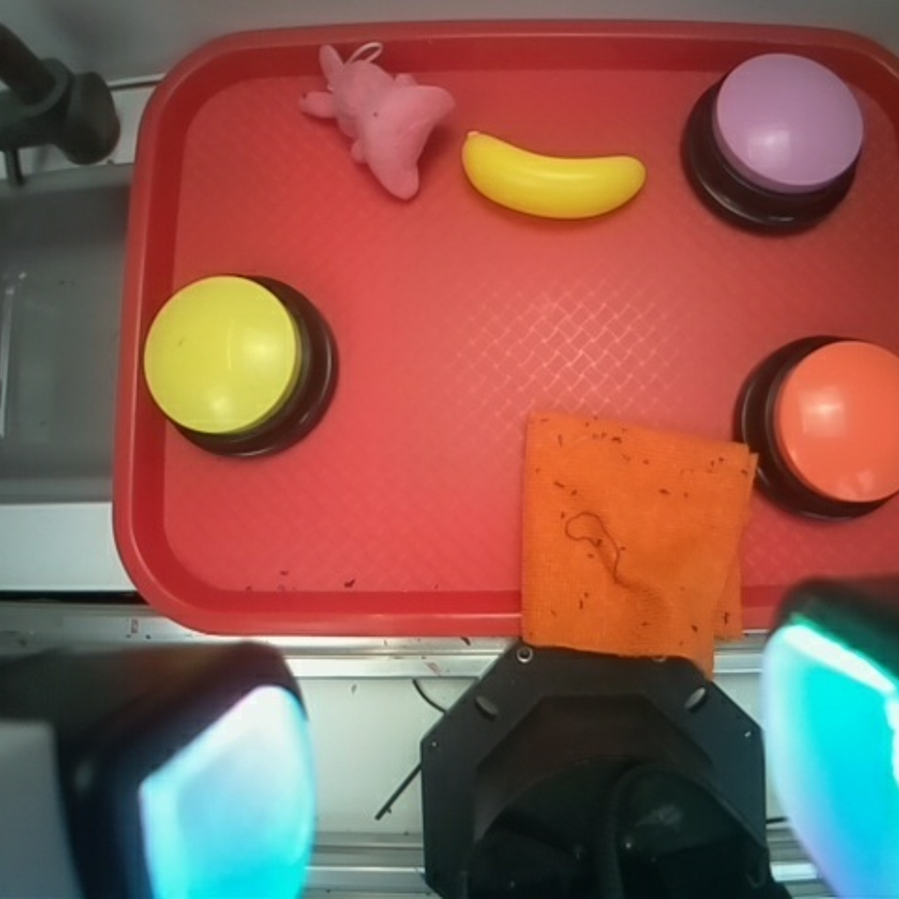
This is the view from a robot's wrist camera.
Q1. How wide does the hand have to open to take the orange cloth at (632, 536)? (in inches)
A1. approx. 3.9 inches

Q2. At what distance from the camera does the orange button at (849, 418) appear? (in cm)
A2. approx. 26.6 centimeters

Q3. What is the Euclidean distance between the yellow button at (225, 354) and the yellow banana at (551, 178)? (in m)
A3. approx. 0.167 meters

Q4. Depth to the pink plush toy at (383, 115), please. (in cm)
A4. approx. 28.5 centimeters

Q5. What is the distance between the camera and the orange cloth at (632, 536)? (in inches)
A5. approx. 10.7 inches

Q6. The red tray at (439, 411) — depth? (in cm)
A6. approx. 29.6 centimeters

